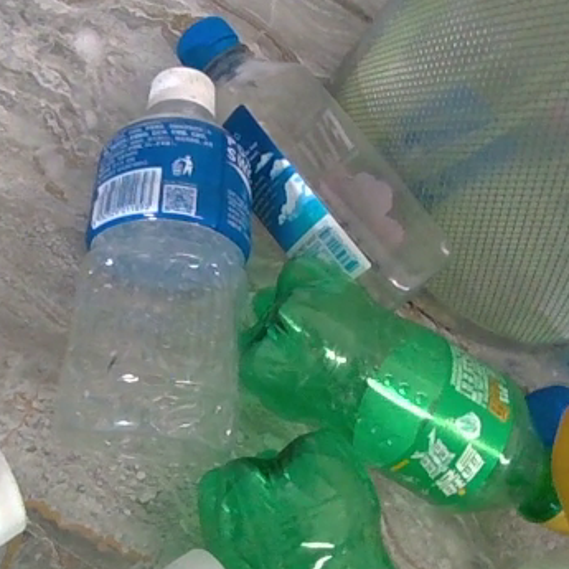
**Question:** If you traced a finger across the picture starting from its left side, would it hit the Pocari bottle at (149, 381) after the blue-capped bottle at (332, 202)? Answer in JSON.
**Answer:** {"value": "no"}

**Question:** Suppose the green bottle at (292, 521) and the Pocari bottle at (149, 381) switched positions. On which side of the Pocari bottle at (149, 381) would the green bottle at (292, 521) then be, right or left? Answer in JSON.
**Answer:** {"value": "left"}

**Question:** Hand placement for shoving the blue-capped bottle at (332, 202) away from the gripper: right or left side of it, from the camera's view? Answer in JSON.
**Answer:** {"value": "left"}

